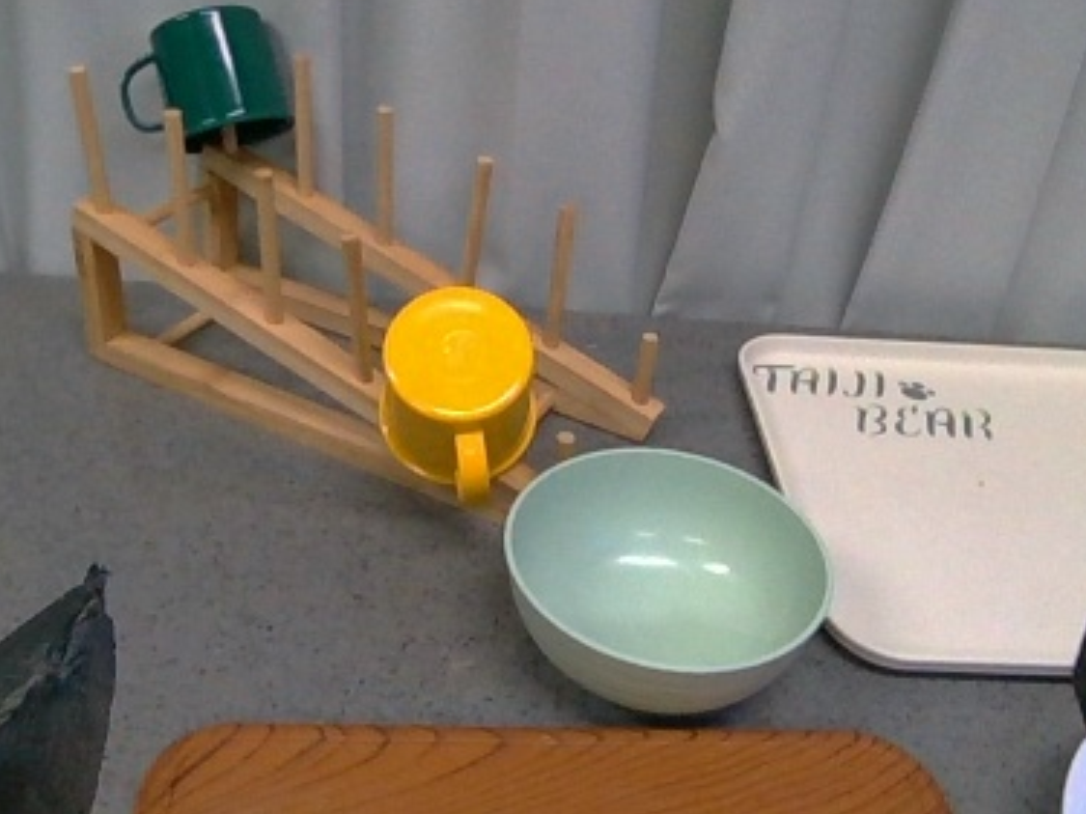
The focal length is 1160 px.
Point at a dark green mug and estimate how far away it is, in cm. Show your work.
Pixel: (212, 53)
Opposite edges: (181, 15), (215, 138)
Size in pixels = sqrt((215 - 181)**2 + (138 - 15)**2) = 128 px
Actual size ~ 7.1 cm
Distance = focal length * actual size / size in pixels = 1160 * 7.1 / 128 = 64.3 cm
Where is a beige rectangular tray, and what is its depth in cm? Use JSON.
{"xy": [986, 488], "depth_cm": 63.4}
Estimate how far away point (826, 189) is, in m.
0.726
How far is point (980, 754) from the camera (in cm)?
47.6
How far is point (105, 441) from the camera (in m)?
0.620
